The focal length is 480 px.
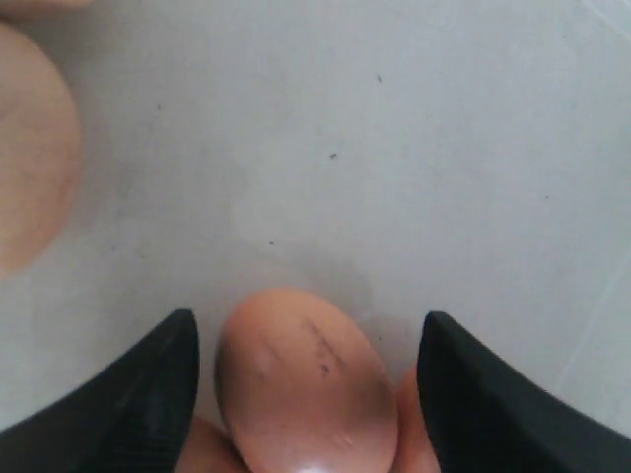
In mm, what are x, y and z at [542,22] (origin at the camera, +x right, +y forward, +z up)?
(82, 177, 70)

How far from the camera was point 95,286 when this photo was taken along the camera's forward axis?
14.1 centimetres

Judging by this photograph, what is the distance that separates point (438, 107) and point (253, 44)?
0.214 feet

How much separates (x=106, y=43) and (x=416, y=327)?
0.431ft

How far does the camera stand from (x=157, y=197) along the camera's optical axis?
145 mm

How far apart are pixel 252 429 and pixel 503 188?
0.119 meters

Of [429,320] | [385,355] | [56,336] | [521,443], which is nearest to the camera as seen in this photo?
[521,443]

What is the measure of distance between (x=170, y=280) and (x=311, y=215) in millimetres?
48

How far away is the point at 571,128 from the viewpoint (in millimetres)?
181

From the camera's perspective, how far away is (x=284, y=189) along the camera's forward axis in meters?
0.155

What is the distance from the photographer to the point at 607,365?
0.612 ft

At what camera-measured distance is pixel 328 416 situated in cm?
10.7

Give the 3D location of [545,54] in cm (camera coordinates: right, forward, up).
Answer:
(8.4, 17.7, 5.9)

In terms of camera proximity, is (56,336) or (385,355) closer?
(56,336)

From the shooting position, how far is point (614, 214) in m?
0.186

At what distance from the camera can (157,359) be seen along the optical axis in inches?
3.61

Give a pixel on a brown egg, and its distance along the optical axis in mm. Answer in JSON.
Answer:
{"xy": [301, 378], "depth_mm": 108}

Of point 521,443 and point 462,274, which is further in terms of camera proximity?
point 462,274
